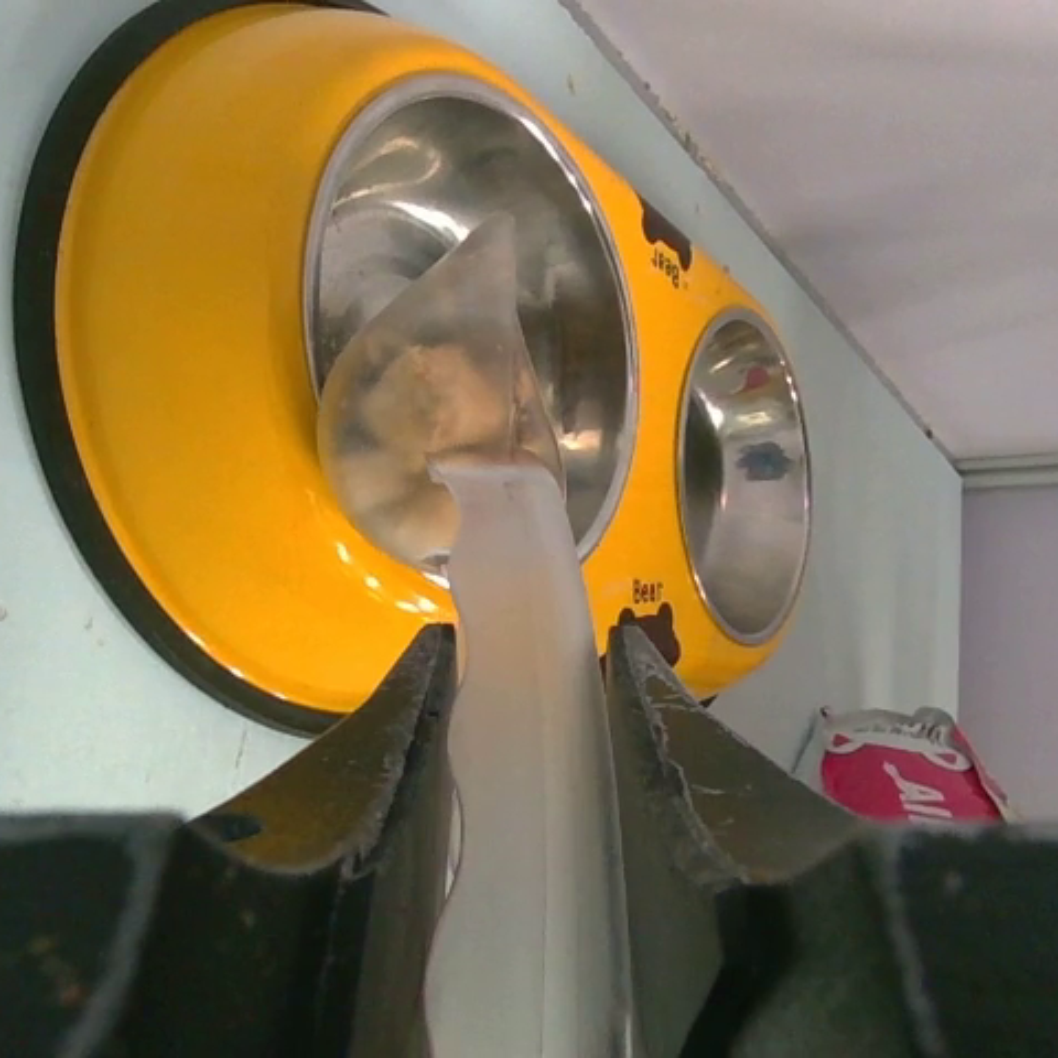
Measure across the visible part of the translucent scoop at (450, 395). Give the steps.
Physical span ≈ 4.5 cm
Edge pixels: (319, 421), (537, 378)
Span in the image = √((537 - 319)² + (421 - 378)²) = 222 px
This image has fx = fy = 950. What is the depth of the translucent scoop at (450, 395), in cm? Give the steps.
Distance = focal length · physical span / span in the image = 950 · 4.5 / 222 = 19.3 cm
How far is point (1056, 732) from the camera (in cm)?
90.6
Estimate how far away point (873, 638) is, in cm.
68.3
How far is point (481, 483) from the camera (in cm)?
16.5
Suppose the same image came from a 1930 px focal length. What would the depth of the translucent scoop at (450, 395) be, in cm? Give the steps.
Distance = focal length · physical span / span in the image = 1930 · 4.5 / 222 = 39.1 cm
